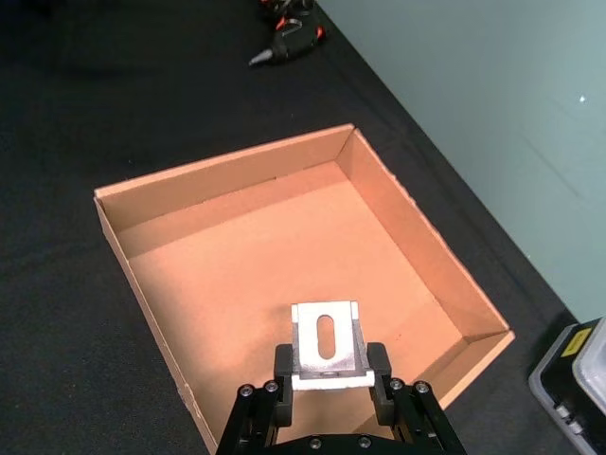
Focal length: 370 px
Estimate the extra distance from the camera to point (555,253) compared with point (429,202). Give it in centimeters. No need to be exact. 24 centimetres
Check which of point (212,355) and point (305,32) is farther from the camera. Point (305,32)
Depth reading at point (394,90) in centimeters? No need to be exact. 76 centimetres
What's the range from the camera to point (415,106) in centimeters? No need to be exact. 73 centimetres
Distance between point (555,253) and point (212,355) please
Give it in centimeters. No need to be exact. 60 centimetres
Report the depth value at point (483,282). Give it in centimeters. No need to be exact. 33 centimetres
